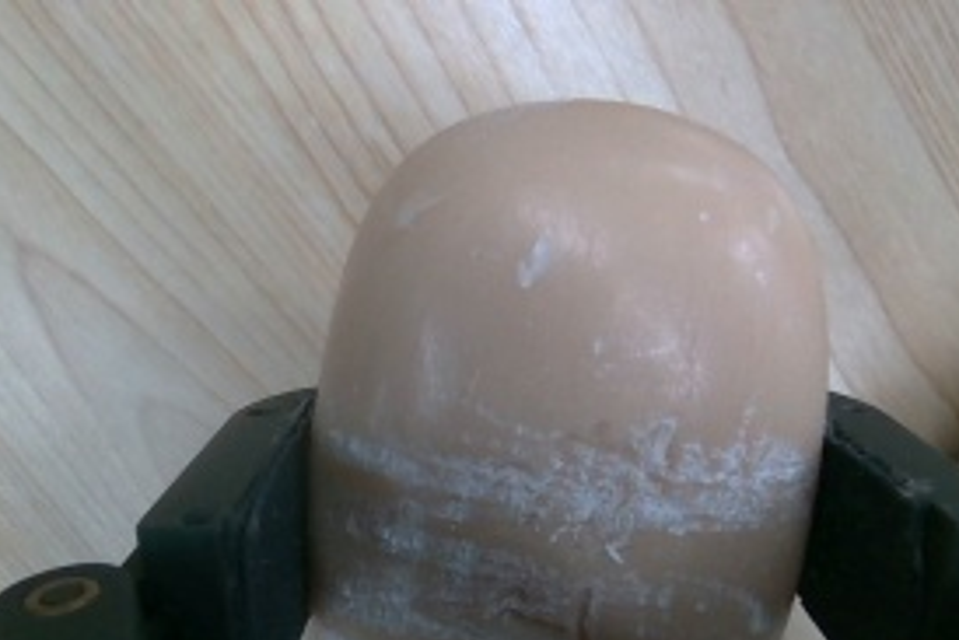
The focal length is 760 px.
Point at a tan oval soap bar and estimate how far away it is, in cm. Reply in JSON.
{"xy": [572, 393], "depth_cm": 7.3}
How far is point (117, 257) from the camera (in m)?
0.121
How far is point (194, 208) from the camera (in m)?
0.120
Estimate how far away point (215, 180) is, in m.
0.120
